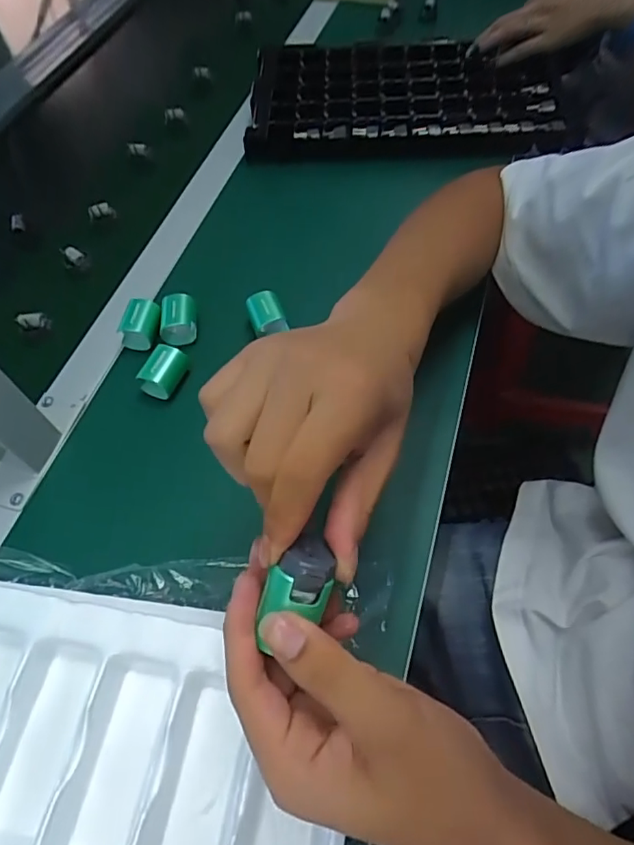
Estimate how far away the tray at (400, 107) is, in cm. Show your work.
Endpoints: (250, 113), (573, 107)
Actual size ~ 36.6 cm
Size in the image = sqrt((573 - 250)**2 + (113 - 107)**2) = 323 px
Focal length ~ 520 px
Distance from the camera = focal length * actual size / size in the image = 520 * 36.6 / 323 = 58.9 cm
